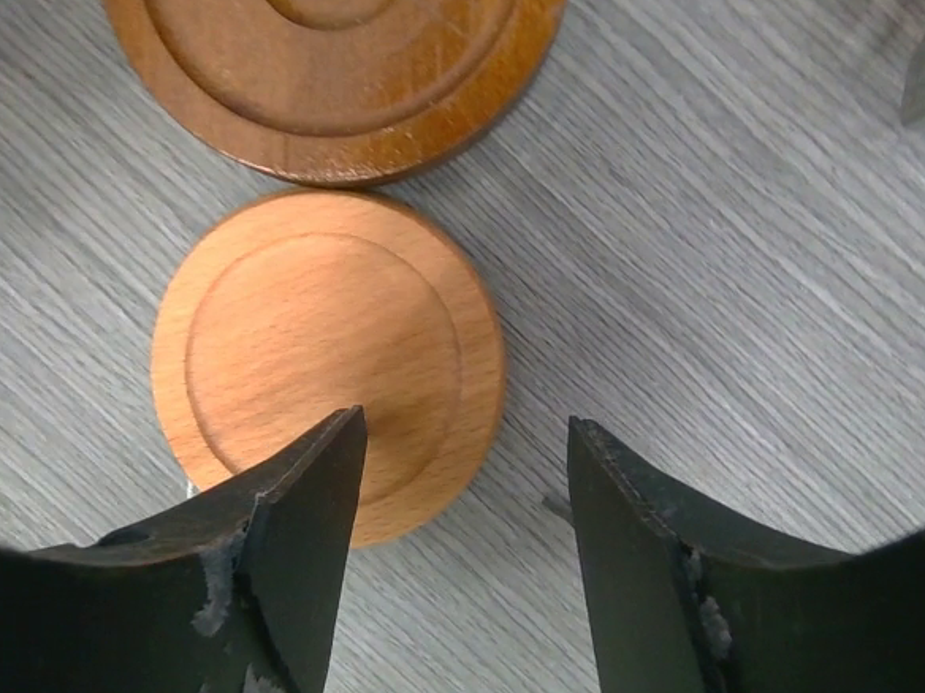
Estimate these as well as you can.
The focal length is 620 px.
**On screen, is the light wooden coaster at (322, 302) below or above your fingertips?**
Above.

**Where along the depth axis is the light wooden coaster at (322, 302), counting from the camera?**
15.3 cm.

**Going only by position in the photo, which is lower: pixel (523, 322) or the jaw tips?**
The jaw tips.

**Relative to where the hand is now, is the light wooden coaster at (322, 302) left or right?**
Left.

